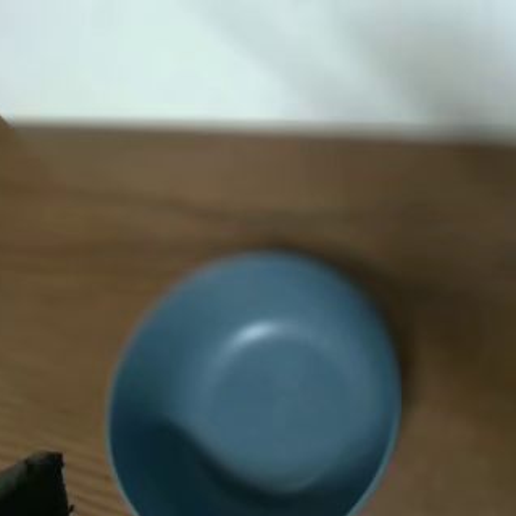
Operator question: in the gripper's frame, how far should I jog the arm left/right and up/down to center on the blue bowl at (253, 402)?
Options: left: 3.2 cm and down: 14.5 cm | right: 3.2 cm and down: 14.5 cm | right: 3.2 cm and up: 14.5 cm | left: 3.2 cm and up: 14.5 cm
left: 3.2 cm and down: 14.5 cm
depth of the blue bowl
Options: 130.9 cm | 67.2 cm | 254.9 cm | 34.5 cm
34.5 cm
